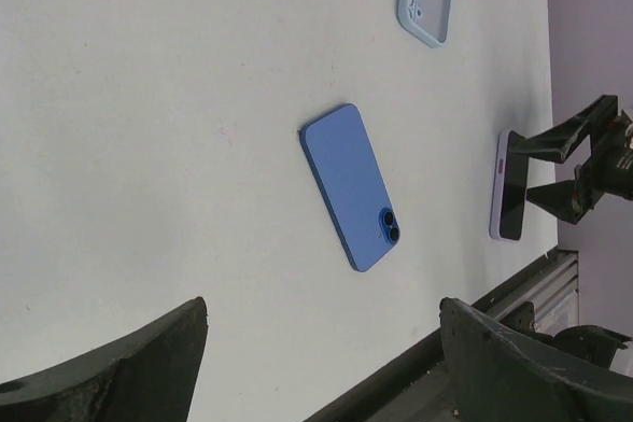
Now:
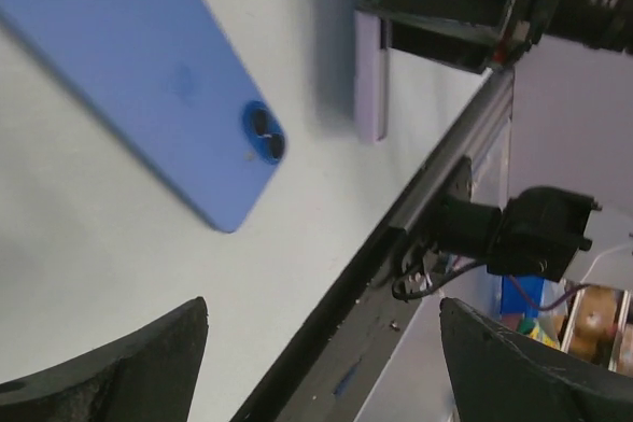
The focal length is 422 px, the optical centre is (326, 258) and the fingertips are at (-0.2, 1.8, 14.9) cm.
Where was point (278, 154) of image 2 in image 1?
[394, 239]
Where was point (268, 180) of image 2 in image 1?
[386, 251]
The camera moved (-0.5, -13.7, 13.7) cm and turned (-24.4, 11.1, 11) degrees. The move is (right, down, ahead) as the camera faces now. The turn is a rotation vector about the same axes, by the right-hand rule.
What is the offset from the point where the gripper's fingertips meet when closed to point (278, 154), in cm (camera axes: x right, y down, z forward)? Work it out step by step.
Match in image 1: (394, 239)
Lens distortion: small
With the camera's turn undone = (394, 239) rotated by (24.4, -11.1, -11) degrees = (290, 39)
Disparity in y = 39 - 154 = -115 px
Pixels from centre = 39 - 258 = -219 px
Depth = (focal length * move down - pixels from centre * move ahead) / disparity = (422 * (-13.7) - (-219) * 13.7) / (-115) = (-5781.4 - (-3000.3)) / (-115) = -2781.1 / (-115) = 24.2 cm
Right of the camera = (x - centre x) * depth / focal length = (278 - 326) * 24.2 / 422 = -2.8 cm
Down from the camera = (y - centre y) * depth / focal length = (154 - 258) * 24.2 / 422 = -6.0 cm
From the fingertips = (right, down, depth) - fingertips = (-2.8, -6.0, 24.2) - (-0.2, 1.8, 14.9) = (-2.6, -7.8, 9.3) cm
If I closed now, would that point be between the fingertips? no
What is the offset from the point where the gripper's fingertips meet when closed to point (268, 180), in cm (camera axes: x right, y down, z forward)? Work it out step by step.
Match in image 1: (386, 251)
Lens distortion: small
With the camera's turn undone = (386, 251) rotated by (24.4, -11.1, -11) degrees = (284, 55)
Disparity in y = 55 - 180 = -125 px
Pixels from centre = 55 - 258 = -203 px
Depth = (focal length * move down - pixels from centre * move ahead) / disparity = (422 * (-13.7) - (-203) * 13.7) / (-125) = (-5781.4 - (-2781.1)) / (-125) = -3000.3 / (-125) = 24.0 cm
Right of the camera = (x - centre x) * depth / focal length = (268 - 326) * 24.0 / 422 = -3.3 cm
Down from the camera = (y - centre y) * depth / focal length = (180 - 258) * 24.0 / 422 = -4.4 cm
From the fingertips = (right, down, depth) - fingertips = (-3.3, -4.4, 24.0) - (-0.2, 1.8, 14.9) = (-3.1, -6.2, 9.1) cm
If I closed now, would that point be between the fingertips? no
